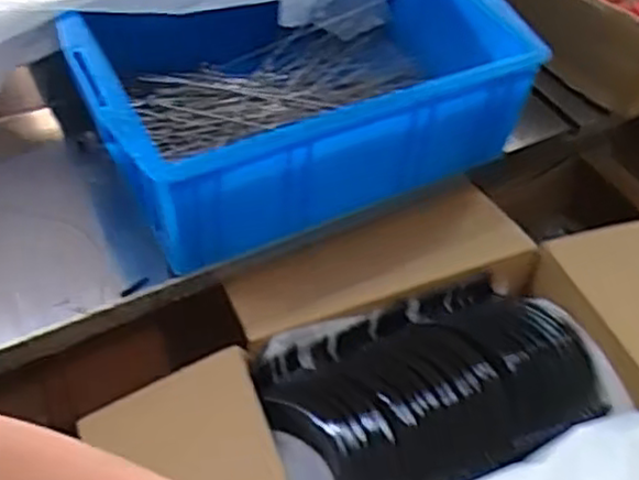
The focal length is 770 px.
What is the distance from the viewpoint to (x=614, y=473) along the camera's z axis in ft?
2.08

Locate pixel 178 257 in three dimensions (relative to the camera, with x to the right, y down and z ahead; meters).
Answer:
(-0.128, 0.015, 0.706)

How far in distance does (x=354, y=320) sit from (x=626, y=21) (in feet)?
1.57

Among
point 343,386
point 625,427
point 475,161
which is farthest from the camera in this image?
point 475,161

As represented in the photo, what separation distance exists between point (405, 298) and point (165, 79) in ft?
1.15

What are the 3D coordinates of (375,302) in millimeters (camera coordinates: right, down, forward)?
(55, 60, 757)

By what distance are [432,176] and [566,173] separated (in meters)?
0.62

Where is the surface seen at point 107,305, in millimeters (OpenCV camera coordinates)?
(-192, 59, 703)

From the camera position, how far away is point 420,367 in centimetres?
72.4

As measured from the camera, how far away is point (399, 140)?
0.75 meters

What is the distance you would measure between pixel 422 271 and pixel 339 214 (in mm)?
103

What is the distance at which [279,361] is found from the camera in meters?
0.73

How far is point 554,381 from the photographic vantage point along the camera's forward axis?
71.2 centimetres

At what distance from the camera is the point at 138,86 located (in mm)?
831

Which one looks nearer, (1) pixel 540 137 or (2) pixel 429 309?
(2) pixel 429 309

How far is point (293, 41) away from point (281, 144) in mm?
251

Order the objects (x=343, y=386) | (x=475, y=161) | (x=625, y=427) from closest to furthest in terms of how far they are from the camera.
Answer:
1. (x=625, y=427)
2. (x=343, y=386)
3. (x=475, y=161)

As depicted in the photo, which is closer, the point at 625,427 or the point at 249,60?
the point at 625,427

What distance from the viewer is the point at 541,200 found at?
133.2 cm

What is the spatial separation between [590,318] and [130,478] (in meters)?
0.58

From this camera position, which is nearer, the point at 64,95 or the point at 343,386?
the point at 343,386

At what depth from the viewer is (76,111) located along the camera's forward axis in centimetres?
86.3

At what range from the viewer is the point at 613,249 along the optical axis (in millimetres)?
847
